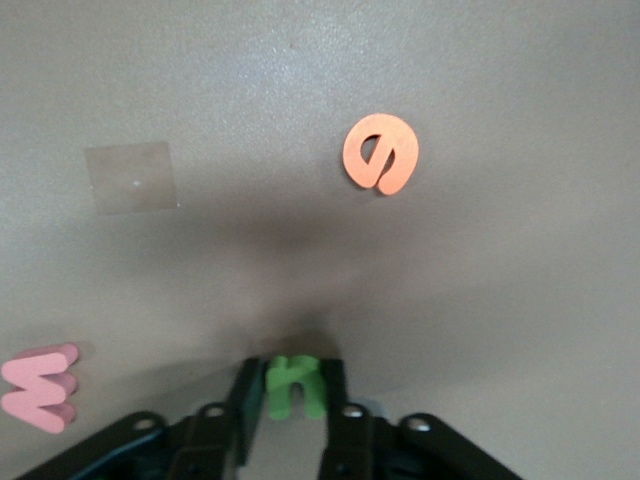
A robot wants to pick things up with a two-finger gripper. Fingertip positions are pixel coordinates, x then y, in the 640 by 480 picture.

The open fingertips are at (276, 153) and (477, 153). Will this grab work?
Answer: Yes

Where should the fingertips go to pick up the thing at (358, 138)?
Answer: [[372, 220], [383, 84]]

